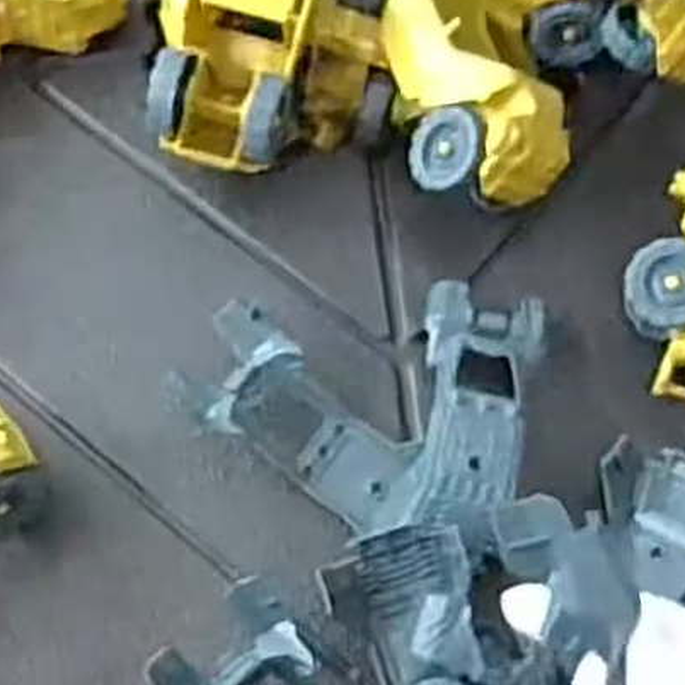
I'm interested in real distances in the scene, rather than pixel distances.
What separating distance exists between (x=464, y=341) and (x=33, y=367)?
200 millimetres

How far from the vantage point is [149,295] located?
540 mm

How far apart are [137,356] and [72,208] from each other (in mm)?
85

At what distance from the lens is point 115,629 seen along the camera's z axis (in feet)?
1.555

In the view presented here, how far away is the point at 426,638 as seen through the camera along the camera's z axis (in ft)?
1.347

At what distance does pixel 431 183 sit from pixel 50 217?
0.611 ft

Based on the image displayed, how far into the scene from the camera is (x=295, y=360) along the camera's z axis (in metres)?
0.495

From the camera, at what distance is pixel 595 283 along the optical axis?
0.544 metres

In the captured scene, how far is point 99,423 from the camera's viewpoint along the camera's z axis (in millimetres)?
512

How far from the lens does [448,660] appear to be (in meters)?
0.411

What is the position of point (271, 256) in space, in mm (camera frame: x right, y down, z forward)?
(-35, -41, 554)

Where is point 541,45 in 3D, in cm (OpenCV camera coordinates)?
(10.0, -15.0, 59.3)

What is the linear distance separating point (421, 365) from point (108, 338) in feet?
0.488

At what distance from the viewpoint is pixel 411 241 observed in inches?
22.16

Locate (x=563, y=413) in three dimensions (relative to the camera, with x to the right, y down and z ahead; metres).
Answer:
(0.103, 0.034, 0.535)

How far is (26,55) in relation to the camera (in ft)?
1.955
